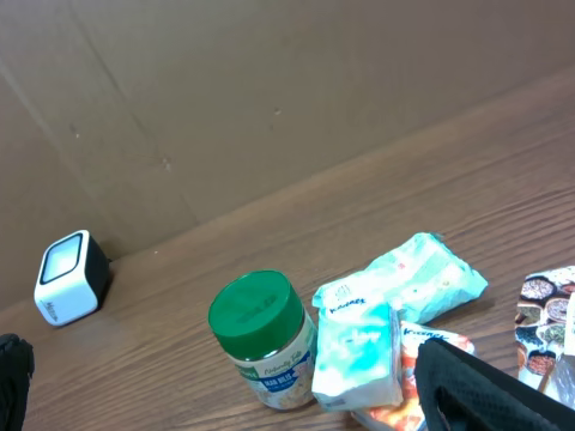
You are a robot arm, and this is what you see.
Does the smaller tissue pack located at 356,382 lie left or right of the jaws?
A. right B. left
A
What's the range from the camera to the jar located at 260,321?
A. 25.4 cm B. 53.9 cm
A
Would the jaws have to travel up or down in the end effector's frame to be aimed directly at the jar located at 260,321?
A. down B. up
A
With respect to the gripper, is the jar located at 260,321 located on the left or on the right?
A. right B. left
A
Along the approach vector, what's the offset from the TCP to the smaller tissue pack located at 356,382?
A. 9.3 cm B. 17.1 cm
A
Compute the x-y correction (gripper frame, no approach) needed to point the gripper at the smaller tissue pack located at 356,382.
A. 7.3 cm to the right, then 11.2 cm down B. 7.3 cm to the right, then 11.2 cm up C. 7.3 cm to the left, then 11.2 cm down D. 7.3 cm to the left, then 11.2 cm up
A
